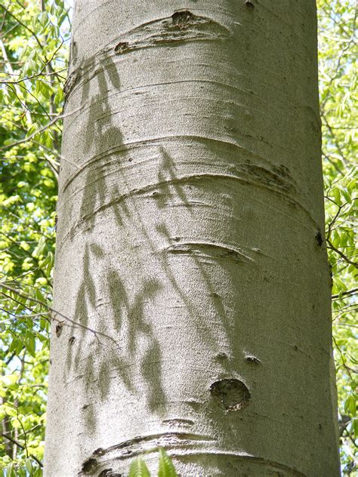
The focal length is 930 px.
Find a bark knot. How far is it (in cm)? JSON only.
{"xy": [230, 394], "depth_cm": 157.9}
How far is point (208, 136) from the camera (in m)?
1.778
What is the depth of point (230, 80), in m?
1.845
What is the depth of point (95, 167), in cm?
185.2
